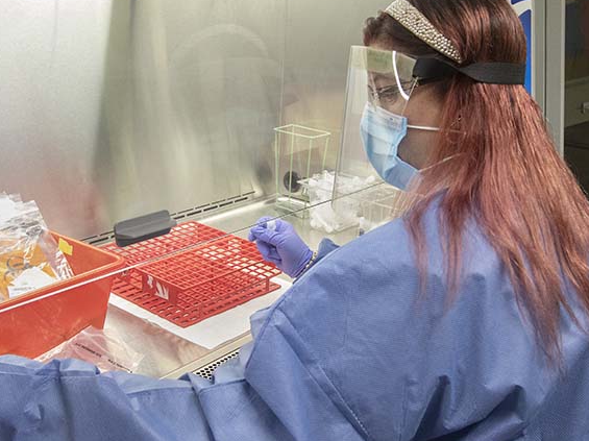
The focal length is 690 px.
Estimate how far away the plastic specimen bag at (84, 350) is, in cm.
109.1
